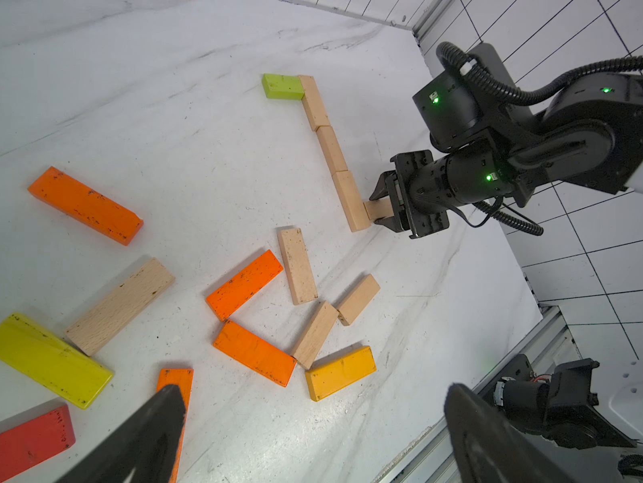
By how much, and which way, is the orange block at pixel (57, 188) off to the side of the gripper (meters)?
0.231 m left

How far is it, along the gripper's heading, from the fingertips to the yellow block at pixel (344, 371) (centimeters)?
roughly 16.1 cm

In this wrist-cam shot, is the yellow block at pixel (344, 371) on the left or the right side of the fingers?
right

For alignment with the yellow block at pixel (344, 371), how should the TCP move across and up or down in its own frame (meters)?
0.046 m right, 0.187 m down

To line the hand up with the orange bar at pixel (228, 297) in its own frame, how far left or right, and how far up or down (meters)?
0.082 m left, 0.093 m down

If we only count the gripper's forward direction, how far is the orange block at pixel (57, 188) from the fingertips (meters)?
roughly 0.183 m

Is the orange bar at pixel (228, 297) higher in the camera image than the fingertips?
yes

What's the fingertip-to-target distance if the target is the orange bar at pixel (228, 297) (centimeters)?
roughly 21.2 cm

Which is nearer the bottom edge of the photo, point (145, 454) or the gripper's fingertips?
point (145, 454)

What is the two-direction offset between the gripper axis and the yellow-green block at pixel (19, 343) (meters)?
0.225 m left, 0.074 m down

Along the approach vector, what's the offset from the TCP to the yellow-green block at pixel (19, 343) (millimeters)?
roughly 94 mm

